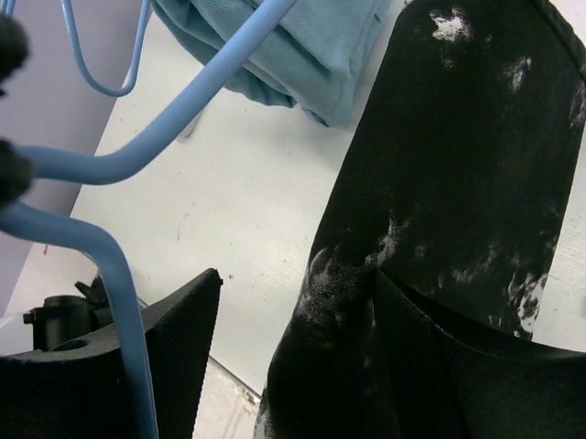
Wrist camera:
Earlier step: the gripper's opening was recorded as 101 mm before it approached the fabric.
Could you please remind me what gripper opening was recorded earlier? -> The recorded gripper opening was 101 mm.
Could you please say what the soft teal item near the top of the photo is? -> It is a piece of cloth.
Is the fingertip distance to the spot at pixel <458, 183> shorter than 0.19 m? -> Yes.
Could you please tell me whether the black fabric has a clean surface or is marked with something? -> Marked with whitish patches
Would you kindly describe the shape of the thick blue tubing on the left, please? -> Rounded tubing with bends
